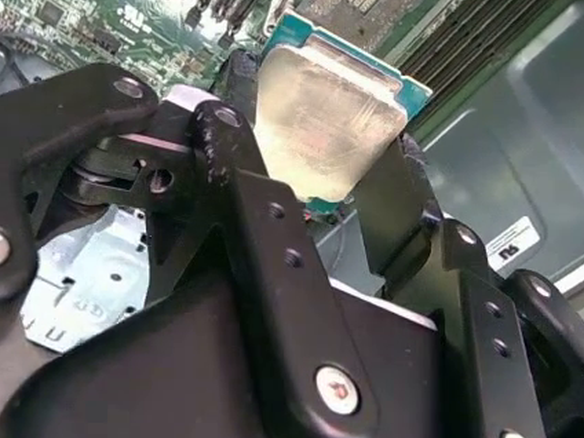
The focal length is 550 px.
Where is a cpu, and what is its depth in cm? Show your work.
Location: (325, 124)
Opposite edges: (257, 83), (380, 153)
Apparent size = √((380 - 257)² + (153 - 83)²) = 142 px
Physical size ≈ 4.0 cm
Depth = focal length × physical size / apparent size = 550 × 4.0 / 142 = 15.5 cm
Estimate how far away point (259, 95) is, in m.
0.143
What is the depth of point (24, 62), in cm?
33.0
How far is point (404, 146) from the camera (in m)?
0.147
